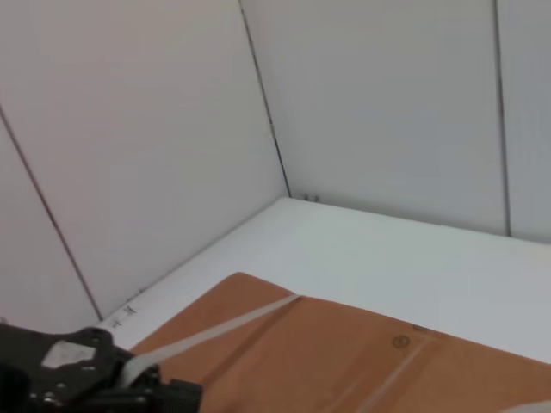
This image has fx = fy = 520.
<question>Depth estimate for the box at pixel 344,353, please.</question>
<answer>19.3 inches</answer>
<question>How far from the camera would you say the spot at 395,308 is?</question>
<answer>22.7 inches</answer>
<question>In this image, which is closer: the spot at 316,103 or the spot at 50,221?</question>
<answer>the spot at 50,221</answer>
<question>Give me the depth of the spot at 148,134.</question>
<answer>28.2 inches</answer>
